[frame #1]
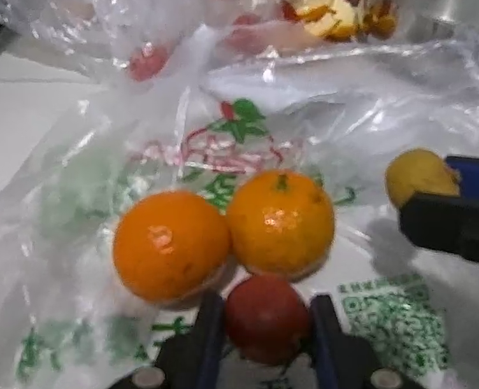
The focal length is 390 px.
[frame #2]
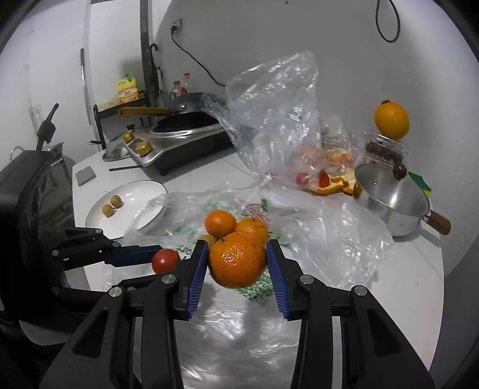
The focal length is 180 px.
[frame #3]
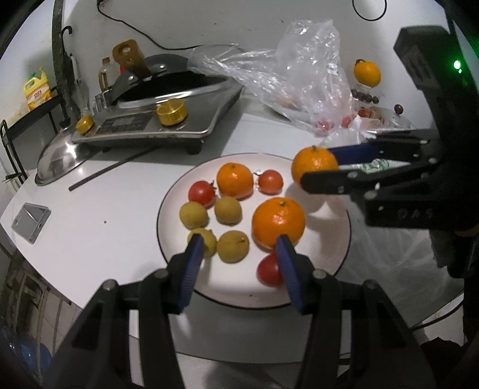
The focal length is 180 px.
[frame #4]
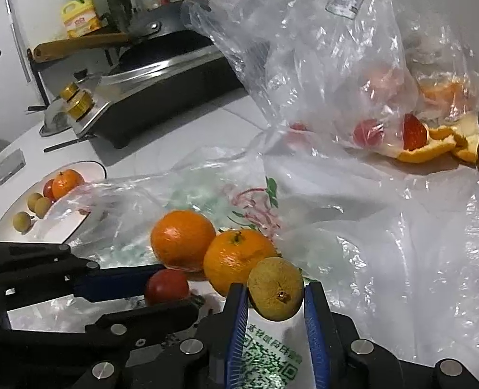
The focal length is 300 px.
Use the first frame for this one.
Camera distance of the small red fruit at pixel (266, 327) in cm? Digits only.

10.7

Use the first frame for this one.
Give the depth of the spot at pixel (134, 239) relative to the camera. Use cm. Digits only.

13.0

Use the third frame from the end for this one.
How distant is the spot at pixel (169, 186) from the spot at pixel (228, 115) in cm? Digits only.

24.5

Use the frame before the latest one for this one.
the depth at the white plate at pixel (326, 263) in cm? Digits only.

12.7

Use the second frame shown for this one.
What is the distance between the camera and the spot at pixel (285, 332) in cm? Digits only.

14.8

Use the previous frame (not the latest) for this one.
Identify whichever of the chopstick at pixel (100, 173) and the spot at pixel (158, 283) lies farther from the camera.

chopstick at pixel (100, 173)

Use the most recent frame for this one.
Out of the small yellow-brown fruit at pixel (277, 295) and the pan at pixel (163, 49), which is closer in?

small yellow-brown fruit

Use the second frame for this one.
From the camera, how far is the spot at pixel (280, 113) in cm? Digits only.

32.9

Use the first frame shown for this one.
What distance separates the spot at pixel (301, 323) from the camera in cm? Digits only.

11.1

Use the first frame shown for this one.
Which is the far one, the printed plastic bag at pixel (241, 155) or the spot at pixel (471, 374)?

printed plastic bag at pixel (241, 155)

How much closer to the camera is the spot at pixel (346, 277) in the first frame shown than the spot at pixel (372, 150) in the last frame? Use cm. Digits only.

8.0

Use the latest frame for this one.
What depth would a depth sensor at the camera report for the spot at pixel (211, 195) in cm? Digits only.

23.7

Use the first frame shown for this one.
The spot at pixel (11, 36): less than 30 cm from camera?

No

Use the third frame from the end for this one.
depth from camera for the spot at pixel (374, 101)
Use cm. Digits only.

36.4

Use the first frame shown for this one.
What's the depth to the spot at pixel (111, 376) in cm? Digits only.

13.1

